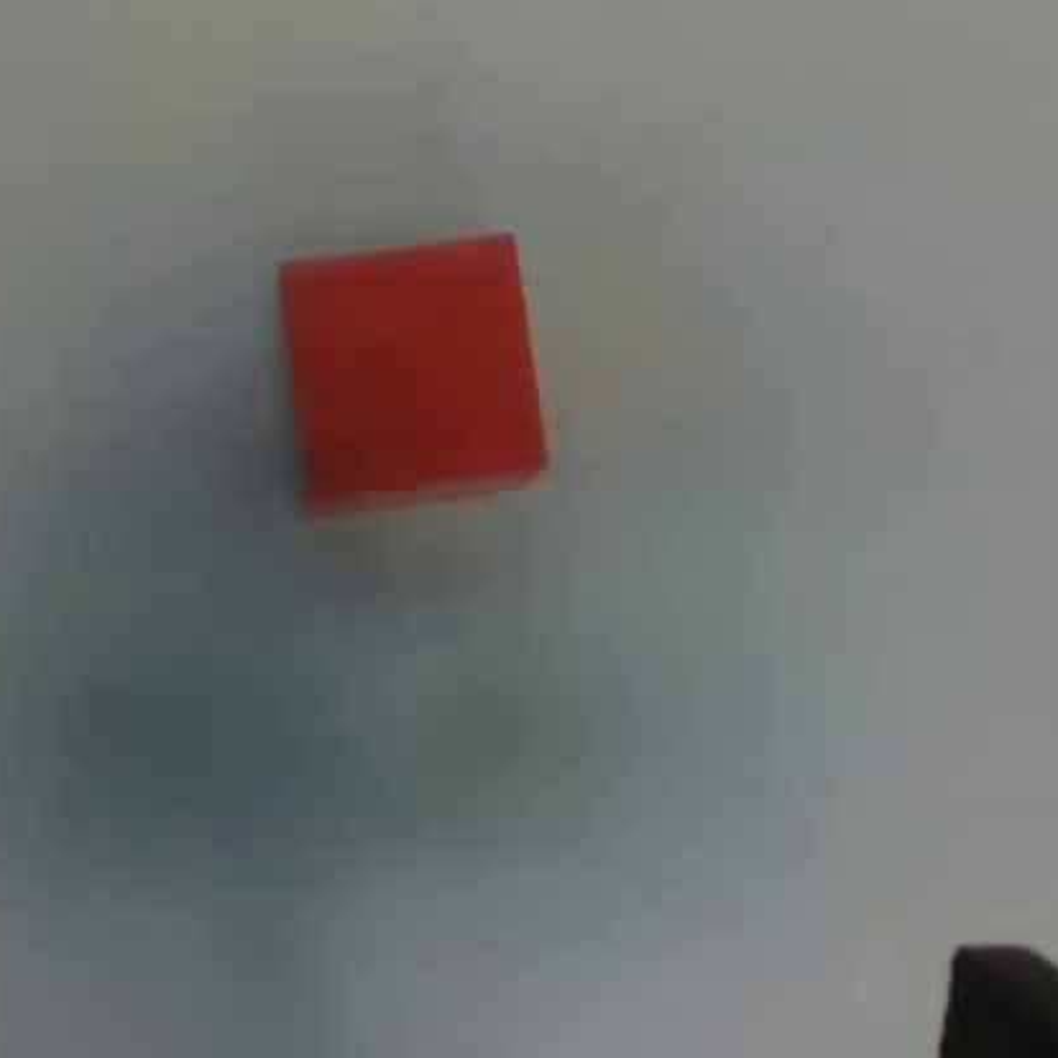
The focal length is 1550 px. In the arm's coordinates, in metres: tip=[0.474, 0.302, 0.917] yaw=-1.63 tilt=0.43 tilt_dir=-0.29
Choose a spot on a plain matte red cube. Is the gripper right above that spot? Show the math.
Plain matte red cube: pixel (410, 366)
Where the gripper would land: (352, 791)
Offset right in the image ≈ 0.009 m
Offset up in the image ≈ 0.075 m
Image right, in the arm's axes = (cos(yaw), sin(yaw)) = (cos(-1.63), sin(-1.63)) = (-0.059, -0.998)
Image up, in the arm's axes = (-sin(yaw), cos(yaw)) = (0.998, -0.059)
Move = offset right × image right + offset up × image up = 0.009 × (-0.059, -0.998) + 0.075 × (0.998, -0.059) = (0.074, -0.013) m
New position = tip + move = (0.474, 0.302) + (0.074, -0.013) = (0.548, 0.289) m
Length of the move = √(0.074² + (-0.013)²) = 0.075 m
Lined up (within 0.02 m)? 0.075 ≥ 0.02, so no
